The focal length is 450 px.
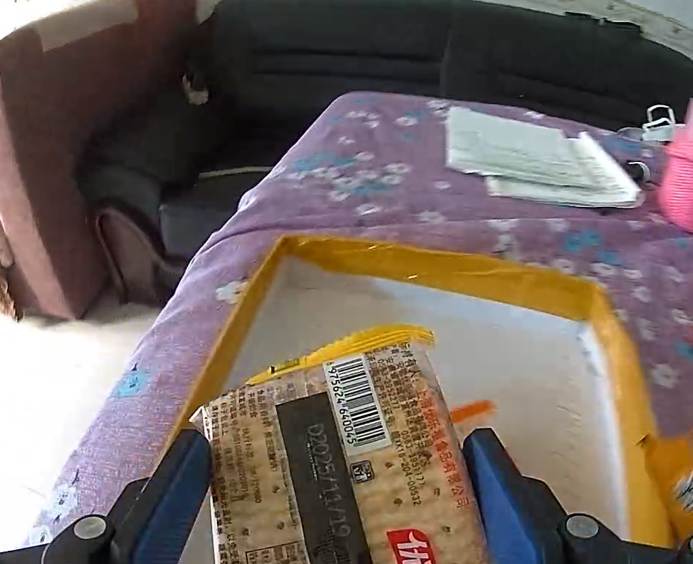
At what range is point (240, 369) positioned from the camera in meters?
0.237

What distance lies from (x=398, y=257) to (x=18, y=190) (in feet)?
3.690

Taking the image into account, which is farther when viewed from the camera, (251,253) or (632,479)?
(251,253)

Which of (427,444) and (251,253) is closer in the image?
(427,444)

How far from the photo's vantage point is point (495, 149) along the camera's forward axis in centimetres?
50.0

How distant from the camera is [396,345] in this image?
5.03 inches

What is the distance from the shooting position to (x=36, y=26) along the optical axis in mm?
814

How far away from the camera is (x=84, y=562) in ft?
0.185

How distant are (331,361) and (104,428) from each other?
169mm

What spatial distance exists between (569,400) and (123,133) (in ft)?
4.214

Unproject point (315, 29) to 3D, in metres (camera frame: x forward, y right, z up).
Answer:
(1.309, -0.096, 0.819)

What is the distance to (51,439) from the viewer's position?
3.162 ft

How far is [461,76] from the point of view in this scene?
4.168ft

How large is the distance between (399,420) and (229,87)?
1493 millimetres

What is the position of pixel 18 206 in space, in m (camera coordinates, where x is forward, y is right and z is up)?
(0.979, -0.879, 0.222)

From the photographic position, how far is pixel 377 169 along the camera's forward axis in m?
0.451

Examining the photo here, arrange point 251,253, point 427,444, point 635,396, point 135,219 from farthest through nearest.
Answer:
point 135,219 → point 251,253 → point 635,396 → point 427,444

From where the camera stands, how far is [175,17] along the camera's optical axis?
134.6 cm

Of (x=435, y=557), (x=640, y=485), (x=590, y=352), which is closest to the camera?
(x=435, y=557)

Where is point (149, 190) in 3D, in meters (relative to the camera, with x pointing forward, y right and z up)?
(1.102, -0.514, 0.248)

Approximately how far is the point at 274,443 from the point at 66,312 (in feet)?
4.676

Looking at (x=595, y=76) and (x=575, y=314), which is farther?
(x=595, y=76)

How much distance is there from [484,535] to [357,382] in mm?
54
